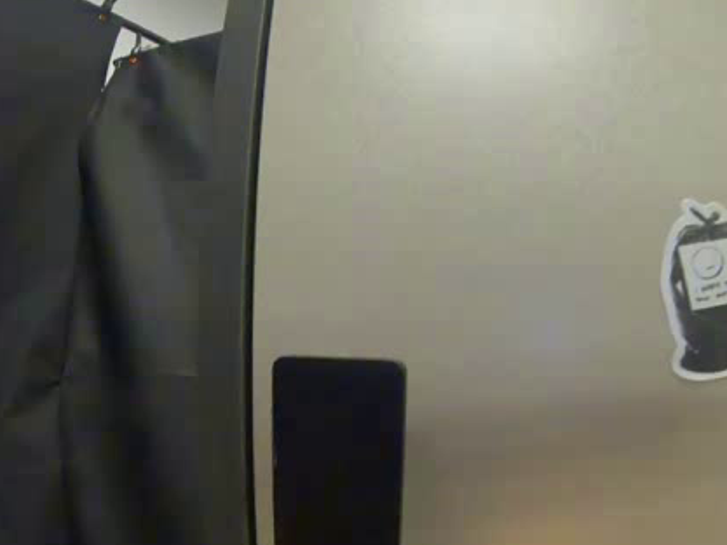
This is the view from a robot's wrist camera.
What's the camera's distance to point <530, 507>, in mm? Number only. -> 135
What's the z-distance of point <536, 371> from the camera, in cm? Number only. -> 14
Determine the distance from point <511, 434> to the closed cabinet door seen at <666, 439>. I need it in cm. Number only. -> 4
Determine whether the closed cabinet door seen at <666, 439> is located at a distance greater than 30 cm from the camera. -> no
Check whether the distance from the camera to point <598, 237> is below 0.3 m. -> yes
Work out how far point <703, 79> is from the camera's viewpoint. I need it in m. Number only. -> 0.14
